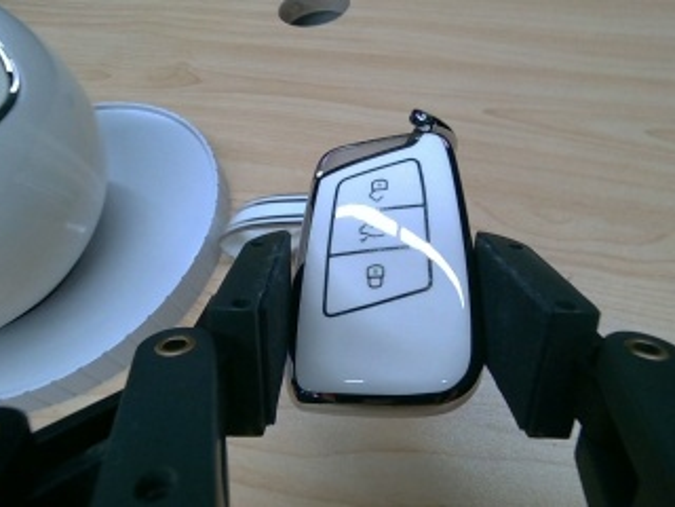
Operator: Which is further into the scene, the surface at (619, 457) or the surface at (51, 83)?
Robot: surface at (51, 83)
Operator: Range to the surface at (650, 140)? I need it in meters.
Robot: 0.211
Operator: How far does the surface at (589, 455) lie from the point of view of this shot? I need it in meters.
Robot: 0.067
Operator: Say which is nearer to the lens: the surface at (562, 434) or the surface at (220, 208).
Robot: surface at (562, 434)
